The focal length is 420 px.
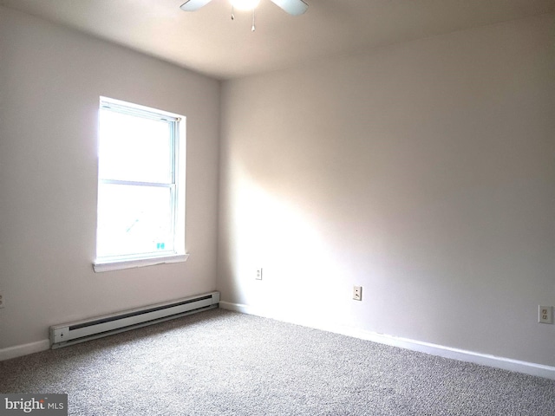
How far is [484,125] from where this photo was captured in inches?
116

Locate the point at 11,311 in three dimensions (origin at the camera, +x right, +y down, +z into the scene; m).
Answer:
(-1.78, 0.69, 2.83)

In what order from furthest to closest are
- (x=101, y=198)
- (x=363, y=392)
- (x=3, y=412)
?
(x=101, y=198)
(x=363, y=392)
(x=3, y=412)

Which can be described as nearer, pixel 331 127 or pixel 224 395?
pixel 224 395

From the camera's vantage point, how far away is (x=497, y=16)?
2.80 metres

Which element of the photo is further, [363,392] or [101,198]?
[101,198]

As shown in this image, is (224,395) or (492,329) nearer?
(224,395)

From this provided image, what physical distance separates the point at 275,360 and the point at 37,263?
1789mm

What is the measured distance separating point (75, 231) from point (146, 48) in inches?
62.6

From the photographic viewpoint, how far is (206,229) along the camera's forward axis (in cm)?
431

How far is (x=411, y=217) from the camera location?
3227 mm

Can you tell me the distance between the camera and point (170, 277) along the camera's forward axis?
3.94m

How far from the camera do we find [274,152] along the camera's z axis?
400 centimetres

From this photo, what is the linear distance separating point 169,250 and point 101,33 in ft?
6.45

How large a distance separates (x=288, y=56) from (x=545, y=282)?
2.56 metres

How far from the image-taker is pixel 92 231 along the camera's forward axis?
329 cm

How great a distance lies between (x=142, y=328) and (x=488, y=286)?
2715 millimetres

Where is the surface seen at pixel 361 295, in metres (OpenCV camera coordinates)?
(0.69, 0.72, 3.48)

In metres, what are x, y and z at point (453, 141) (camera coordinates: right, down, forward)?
(1.27, -0.48, 3.05)

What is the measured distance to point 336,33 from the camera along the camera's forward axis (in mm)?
3119

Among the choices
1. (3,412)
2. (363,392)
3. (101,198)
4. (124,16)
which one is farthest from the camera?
(101,198)

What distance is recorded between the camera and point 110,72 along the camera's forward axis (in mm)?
3391

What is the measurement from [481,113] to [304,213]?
1618 mm
